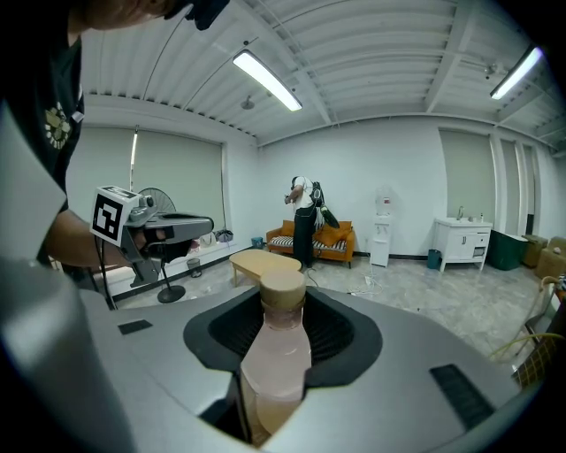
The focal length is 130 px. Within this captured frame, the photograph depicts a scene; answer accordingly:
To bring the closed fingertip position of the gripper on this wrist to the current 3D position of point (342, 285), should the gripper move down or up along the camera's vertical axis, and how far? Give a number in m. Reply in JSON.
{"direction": "down", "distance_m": 0.785}

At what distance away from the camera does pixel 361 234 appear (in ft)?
7.929

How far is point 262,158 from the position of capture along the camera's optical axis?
3368 mm

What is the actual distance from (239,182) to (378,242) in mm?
3032

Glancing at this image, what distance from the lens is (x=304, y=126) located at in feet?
8.201

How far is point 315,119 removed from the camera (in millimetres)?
2342

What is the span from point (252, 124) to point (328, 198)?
91.12 inches

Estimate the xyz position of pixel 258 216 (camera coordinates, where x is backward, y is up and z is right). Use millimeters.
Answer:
(-3599, 177, -674)

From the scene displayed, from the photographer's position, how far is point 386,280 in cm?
155.7

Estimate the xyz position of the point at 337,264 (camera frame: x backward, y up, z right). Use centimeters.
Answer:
(-223.1, -74.6, 95.1)

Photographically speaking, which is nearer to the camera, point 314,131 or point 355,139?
point 355,139

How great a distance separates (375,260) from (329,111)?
2854 mm

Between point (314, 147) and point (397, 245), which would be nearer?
point (397, 245)

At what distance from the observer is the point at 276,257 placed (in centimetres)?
169.8

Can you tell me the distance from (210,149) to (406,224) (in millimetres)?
4138

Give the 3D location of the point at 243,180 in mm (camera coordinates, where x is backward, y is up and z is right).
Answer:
(-3044, 993, -945)

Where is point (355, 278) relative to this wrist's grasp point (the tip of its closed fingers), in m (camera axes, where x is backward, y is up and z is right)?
(-1.643, -0.757, 1.064)

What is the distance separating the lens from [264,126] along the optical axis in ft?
8.740

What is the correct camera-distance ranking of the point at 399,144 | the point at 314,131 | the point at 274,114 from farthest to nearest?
1. the point at 314,131
2. the point at 274,114
3. the point at 399,144

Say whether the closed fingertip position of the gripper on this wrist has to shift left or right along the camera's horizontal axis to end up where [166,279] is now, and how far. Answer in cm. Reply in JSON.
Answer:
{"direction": "left", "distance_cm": 160.0}

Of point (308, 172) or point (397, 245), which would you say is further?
point (308, 172)

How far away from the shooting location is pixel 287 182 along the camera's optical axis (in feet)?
10.163

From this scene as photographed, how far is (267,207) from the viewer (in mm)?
3498

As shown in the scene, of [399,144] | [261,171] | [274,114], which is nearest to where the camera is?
[399,144]

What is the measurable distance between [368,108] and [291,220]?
2.834 m

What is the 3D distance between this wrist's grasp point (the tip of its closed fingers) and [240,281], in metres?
2.111

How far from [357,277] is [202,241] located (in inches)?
108.81
